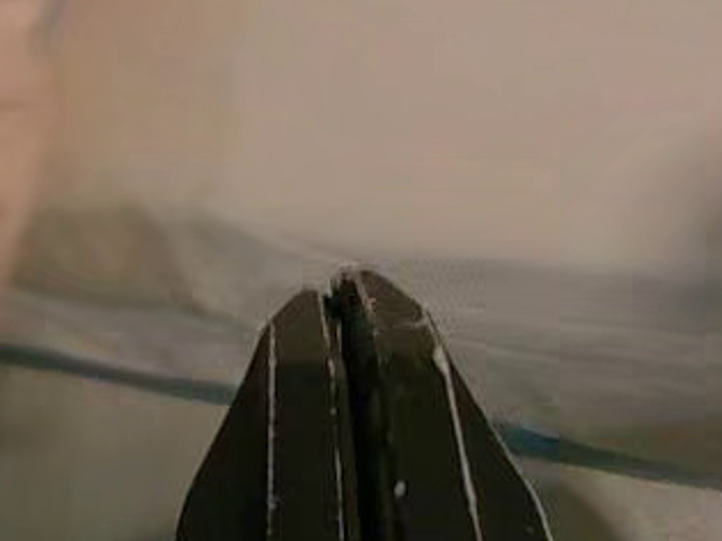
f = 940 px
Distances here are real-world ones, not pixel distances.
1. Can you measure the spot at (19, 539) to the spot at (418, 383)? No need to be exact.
80 cm
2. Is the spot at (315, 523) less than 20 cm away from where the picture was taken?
Yep
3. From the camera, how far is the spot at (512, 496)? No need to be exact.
8 cm
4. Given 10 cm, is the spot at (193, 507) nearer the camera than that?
Yep
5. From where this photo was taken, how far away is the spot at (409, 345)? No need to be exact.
9 cm
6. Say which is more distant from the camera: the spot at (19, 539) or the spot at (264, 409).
The spot at (19, 539)
